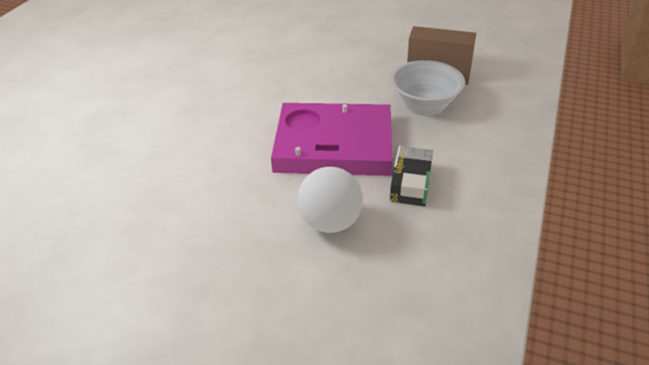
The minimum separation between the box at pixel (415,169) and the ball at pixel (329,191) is 3.7 cm.
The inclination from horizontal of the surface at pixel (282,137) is 0°.
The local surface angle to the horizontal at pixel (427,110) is 61°.
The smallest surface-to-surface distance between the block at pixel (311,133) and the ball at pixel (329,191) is 4.4 cm.
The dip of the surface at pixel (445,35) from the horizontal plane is 0°.
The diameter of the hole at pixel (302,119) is 4.4 cm.
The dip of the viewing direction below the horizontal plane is 42°.
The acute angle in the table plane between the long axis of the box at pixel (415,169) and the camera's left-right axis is 77°.
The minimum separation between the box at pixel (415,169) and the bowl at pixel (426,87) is 7.9 cm.
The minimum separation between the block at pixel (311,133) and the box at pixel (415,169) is 0.4 cm.
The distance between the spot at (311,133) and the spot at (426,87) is 18.9 cm.
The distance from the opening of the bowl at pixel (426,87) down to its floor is 3.5 cm.
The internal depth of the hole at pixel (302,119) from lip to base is 0.7 cm.
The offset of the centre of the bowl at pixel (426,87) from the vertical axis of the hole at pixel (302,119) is 16.9 cm.
